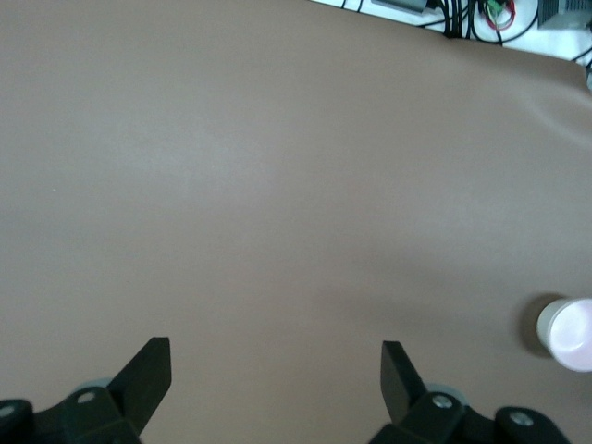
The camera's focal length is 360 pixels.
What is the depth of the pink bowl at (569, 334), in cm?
60.7
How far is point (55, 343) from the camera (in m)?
0.641
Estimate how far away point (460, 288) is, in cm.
63.3
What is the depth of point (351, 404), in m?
0.638
